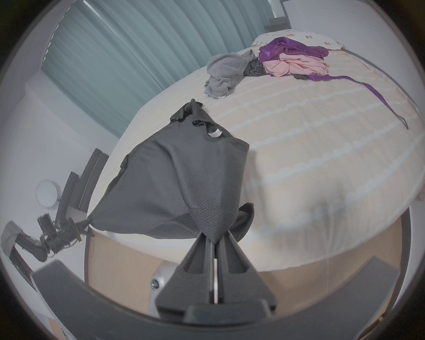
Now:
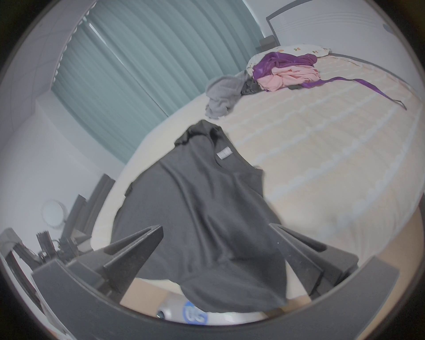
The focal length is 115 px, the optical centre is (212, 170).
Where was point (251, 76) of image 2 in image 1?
[256, 57]
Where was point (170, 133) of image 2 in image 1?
[167, 108]
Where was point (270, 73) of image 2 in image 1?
[277, 58]
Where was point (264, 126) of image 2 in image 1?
[263, 113]
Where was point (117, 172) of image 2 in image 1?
[111, 147]
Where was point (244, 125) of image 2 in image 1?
[243, 109]
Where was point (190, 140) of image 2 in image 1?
[186, 118]
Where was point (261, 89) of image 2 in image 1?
[266, 72]
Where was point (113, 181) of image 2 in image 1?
[107, 156]
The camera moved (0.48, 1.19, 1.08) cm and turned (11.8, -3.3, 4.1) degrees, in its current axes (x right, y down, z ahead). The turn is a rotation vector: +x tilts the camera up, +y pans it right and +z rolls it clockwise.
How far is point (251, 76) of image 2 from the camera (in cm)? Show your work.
Match in image 1: (256, 57)
Lens distortion: too large to triangulate
Depth by eye ~ 41.2 cm
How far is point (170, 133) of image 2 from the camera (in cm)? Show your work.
Match in image 1: (167, 108)
Lens distortion: too large to triangulate
Depth by eye ~ 67.0 cm
